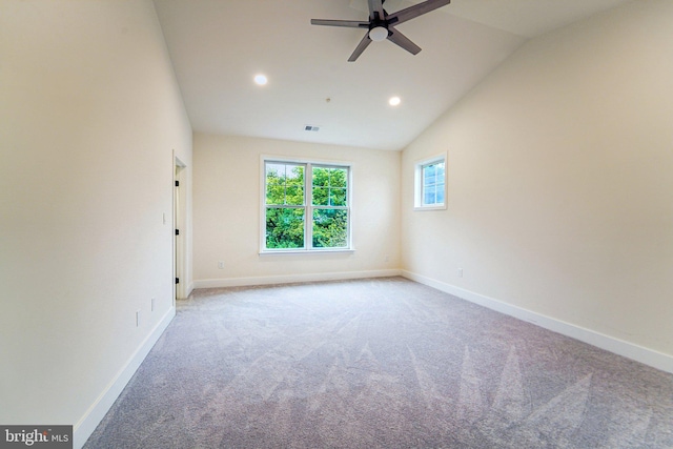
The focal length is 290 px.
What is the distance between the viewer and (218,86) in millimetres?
3771

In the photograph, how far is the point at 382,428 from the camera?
64.4 inches

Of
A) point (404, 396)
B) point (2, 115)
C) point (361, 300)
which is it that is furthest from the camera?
point (361, 300)

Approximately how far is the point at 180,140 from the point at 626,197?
190 inches

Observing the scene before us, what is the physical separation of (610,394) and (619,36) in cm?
298

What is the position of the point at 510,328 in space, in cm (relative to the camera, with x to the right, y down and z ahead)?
(190, 114, 314)

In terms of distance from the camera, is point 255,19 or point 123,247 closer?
point 123,247

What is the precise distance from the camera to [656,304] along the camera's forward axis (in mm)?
2359

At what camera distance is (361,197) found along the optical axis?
5.66 metres

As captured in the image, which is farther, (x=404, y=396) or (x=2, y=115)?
(x=404, y=396)

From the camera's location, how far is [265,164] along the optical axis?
5176 mm

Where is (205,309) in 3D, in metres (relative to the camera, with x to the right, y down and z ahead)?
(-1.68, 1.09, 3.70)

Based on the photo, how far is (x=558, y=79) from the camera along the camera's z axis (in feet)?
9.96

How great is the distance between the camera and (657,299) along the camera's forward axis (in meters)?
2.36

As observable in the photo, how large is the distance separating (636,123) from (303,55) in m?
3.30

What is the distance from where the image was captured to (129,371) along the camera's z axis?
2.12m

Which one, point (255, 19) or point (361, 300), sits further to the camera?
point (361, 300)

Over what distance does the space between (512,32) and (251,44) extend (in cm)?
290

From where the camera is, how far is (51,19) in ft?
4.29

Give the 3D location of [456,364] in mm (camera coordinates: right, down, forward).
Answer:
(988, 1148, 2363)

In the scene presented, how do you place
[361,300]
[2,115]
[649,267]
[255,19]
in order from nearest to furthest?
1. [2,115]
2. [649,267]
3. [255,19]
4. [361,300]

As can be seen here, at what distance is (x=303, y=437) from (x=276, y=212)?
4.05 m

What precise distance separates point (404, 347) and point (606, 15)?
3595 millimetres
